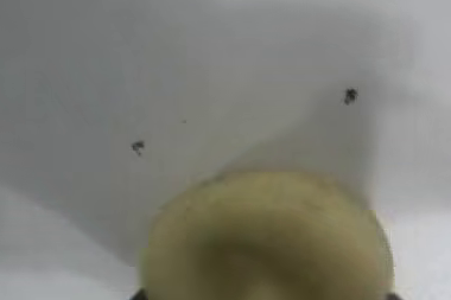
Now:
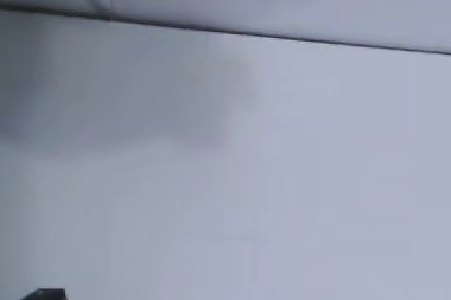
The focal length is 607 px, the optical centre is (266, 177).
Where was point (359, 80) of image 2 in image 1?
out of view
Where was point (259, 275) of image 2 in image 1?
out of view
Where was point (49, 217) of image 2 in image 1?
out of view
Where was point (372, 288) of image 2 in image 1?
out of view
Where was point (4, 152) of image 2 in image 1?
out of view
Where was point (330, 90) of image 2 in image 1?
out of view
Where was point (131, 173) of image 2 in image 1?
out of view
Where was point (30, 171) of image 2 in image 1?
out of view
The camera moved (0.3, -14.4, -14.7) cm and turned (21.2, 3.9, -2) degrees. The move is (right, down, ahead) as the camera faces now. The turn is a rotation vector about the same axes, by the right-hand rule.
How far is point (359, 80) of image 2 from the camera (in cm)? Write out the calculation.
Same point in image 1: out of view, so can't triangulate
Depth by eye ≈ 29.6 cm
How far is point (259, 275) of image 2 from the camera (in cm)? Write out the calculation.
Same point in image 1: out of view, so can't triangulate
Depth by eye ≈ 28.1 cm
